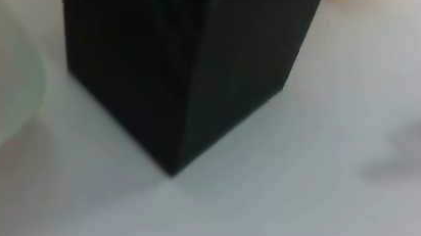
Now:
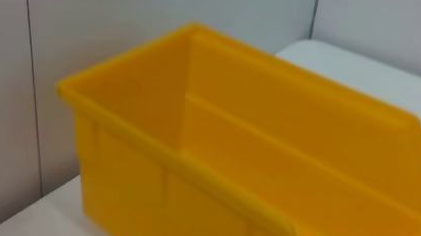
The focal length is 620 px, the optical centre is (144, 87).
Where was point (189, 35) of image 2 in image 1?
out of view
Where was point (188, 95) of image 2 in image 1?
out of view
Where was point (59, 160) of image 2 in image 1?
out of view
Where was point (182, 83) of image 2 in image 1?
out of view
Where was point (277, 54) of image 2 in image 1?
out of view
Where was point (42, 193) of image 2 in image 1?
out of view
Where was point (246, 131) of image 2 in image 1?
out of view
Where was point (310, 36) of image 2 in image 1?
out of view
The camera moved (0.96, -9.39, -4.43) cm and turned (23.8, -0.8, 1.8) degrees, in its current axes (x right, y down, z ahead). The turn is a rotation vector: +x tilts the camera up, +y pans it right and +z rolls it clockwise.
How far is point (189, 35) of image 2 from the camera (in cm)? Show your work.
In image 1: out of view, so can't triangulate
Estimated depth ≈ 47.7 cm
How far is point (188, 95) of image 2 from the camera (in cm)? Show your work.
In image 1: out of view, so can't triangulate
Estimated depth ≈ 50.2 cm
